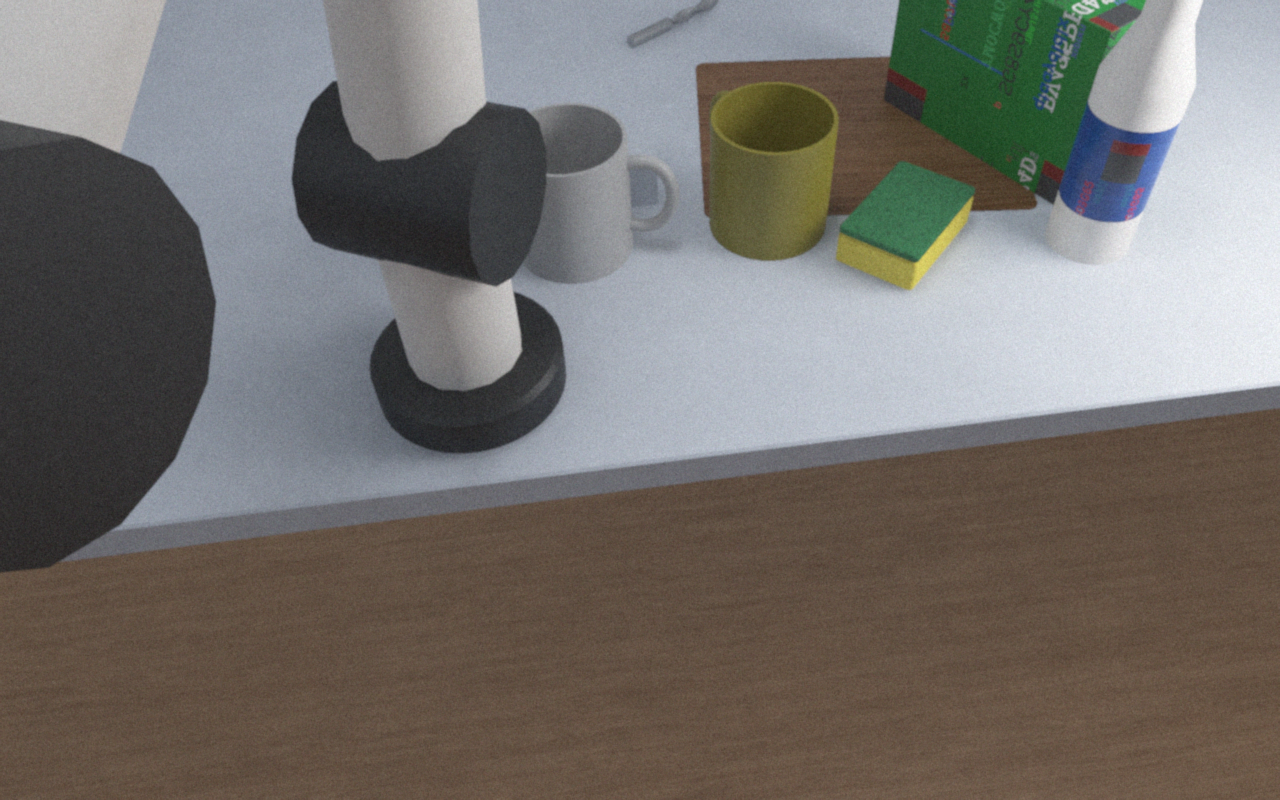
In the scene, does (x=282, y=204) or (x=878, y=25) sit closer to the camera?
(x=282, y=204)

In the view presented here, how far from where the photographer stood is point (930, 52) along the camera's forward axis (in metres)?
0.84

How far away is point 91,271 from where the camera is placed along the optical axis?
0.755 feet

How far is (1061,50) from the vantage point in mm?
738

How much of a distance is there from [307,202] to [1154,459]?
1.46 m

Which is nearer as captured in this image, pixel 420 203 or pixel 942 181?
pixel 420 203

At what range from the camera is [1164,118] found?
2.200ft

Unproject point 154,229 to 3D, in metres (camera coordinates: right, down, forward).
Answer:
(-0.115, -0.040, 0.245)

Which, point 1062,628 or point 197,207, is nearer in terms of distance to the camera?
point 197,207

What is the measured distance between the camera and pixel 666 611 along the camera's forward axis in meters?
1.48

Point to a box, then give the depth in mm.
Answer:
[1005, 76], 789 mm

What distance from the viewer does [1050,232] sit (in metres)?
0.78

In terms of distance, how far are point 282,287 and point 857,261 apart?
17.00 inches

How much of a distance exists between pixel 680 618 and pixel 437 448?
87.3 centimetres

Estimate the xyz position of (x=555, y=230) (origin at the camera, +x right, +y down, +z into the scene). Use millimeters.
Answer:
(-60, -120, 736)

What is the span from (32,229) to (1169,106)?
0.67 metres

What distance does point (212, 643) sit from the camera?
147.5 cm

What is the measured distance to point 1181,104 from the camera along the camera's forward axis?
667 millimetres
